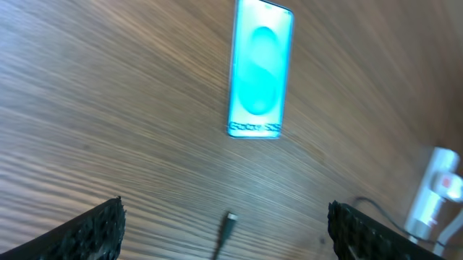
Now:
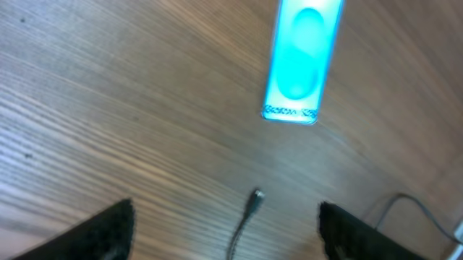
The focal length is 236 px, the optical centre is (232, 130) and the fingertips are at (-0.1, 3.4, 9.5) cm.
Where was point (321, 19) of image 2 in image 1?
[275, 36]
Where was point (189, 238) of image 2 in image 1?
out of view
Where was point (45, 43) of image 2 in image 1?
out of view
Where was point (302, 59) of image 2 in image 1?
[261, 75]
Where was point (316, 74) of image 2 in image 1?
[276, 89]
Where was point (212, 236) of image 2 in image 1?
out of view
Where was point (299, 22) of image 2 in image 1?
[255, 39]
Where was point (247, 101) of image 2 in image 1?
[211, 119]
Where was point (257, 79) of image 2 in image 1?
[220, 95]
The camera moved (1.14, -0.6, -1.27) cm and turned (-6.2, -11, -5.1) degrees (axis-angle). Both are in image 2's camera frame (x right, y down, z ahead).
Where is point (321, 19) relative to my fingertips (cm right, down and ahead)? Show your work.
In image 1: (275, 36)
Lens distortion: small
Without the rotation = (275, 36) rotated by (6.2, 11, 5.1) degrees = (338, 5)
Disparity in x = 338 - 321 = 17 px
Pixels from centre = 338 - 232 = 106 px
Depth = (focal length * move right - pixels from centre * move ahead) / disparity = (236 * 1.14 - 106 * (-1.27)) / 17 = (269.04 - (-134.62)) / 17 = 403.66 / 17 = 23.7 cm
Right of the camera ~ 9.1 cm
Down from the camera ~ -11.4 cm
Offset = (right, down, depth) - fingertips = (9.1, -11.4, 23.7) - (-0.1, 3.4, 9.5) = (9.2, -14.8, 14.2) cm
Would the fingertips close on that exact spot? no
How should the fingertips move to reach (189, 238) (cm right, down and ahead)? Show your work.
In image 1: out of view, so can't triangulate
Depth by eye ~ 27.4 cm
Right of the camera ~ -5.0 cm
Down from the camera ~ 12.7 cm
Offset = (right, down, depth) - fingertips = (-5.0, 12.7, 27.4) - (-0.1, 3.4, 9.5) = (-4.9, 9.3, 17.9) cm
Would the fingertips close on that exact spot? no
